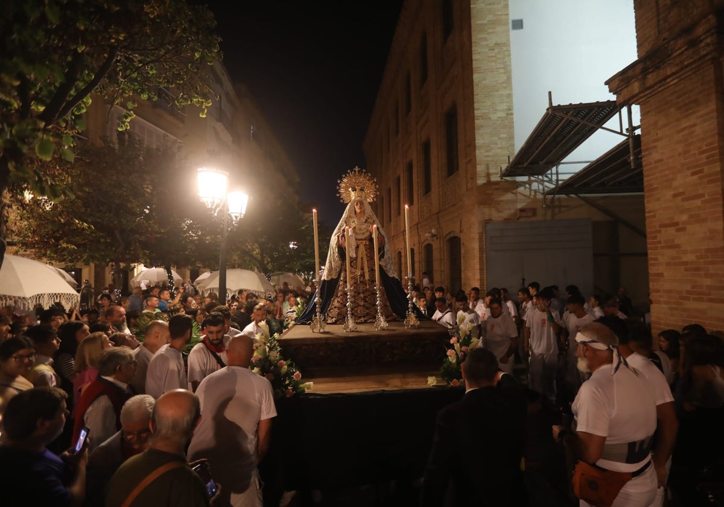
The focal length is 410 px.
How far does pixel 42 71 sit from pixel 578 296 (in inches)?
300

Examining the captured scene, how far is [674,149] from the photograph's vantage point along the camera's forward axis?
237 inches

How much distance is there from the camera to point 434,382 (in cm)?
470

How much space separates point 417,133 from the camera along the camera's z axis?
20.1 m

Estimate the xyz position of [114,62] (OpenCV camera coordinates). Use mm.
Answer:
(-3026, -2339, 5031)

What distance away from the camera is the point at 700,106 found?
5586mm

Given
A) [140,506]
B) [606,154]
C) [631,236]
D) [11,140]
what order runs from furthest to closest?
1. [631,236]
2. [606,154]
3. [11,140]
4. [140,506]

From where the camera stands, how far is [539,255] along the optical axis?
37.0 feet

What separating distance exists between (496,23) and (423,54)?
7.34 m

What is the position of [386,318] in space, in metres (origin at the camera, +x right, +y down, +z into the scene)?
(0.40, 1.06, 6.73)

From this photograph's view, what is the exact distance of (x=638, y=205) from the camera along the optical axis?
12117mm

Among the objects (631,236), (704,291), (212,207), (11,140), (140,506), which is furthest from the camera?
(631,236)

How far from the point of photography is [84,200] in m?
13.2

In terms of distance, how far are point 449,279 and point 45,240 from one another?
13626 millimetres

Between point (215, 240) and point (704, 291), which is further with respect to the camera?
point (215, 240)

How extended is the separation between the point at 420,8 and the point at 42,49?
18.6m

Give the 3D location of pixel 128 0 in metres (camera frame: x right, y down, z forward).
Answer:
(-2.16, -2.35, 3.81)

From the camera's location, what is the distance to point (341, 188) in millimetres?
7273

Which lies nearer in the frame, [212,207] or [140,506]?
[140,506]

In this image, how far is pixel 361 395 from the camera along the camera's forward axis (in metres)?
4.30

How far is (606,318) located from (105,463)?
13.9 feet

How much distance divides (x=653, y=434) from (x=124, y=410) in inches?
137
